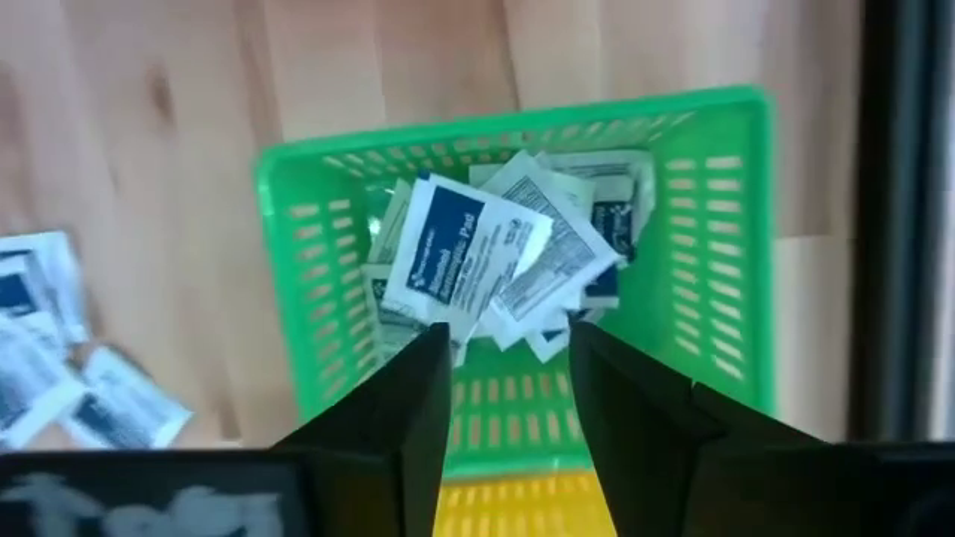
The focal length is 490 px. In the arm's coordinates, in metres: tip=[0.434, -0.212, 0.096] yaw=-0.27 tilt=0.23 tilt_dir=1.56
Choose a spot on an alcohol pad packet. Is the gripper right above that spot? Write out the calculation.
Alcohol pad packet: pixel (472, 231)
Going straight down, the gripper lands at: (514, 299)
Offset right in the picture ≈ -0.015 m
Offset up in the picture ≈ 0.023 m
Picture right, in the arm's axes = (cos(yaw), sin(yaw)) = (cos(-0.27), sin(-0.27)) = (0.964, -0.267)
Picture up, in the arm's axes = (-sin(yaw), cos(yaw)) = (0.267, 0.964)
Move = offset right · picture right + offset up · picture up = -0.015 · (0.964, -0.267) + 0.023 · (0.267, 0.964) = (-0.008, 0.026) m
Target = tip + move = (0.434, -0.212) + (-0.008, 0.026) = (0.426, -0.186) m
Distance to move = √((-0.008)² + 0.026²) = 0.027 m
Lined up (within 0.02 m)? 0.027 ≥ 0.02, so no
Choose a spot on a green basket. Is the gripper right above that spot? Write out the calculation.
Green basket: pixel (694, 313)
Going straight down, the gripper lands at: (514, 299)
Offset right in the picture ≈ 0.069 m
Offset up in the picture ≈ -0.010 m
Picture right, in the arm's axes = (cos(yaw), sin(yaw)) = (cos(-0.27), sin(-0.27)) = (0.964, -0.267)
Picture up, in the arm's axes = (-sin(yaw), cos(yaw)) = (0.267, 0.964)
Move = offset right · picture right + offset up · picture up = 0.069 · (0.964, -0.267) + (-0.010) · (0.267, 0.964) = (0.064, -0.028) m
Target = tip + move = (0.434, -0.212) + (0.064, -0.028) = (0.498, -0.240) m
Distance to move = √(0.064² + (-0.028)²) = 0.070 m
Lined up (within 0.02 m)? 0.070 ≥ 0.02, so no
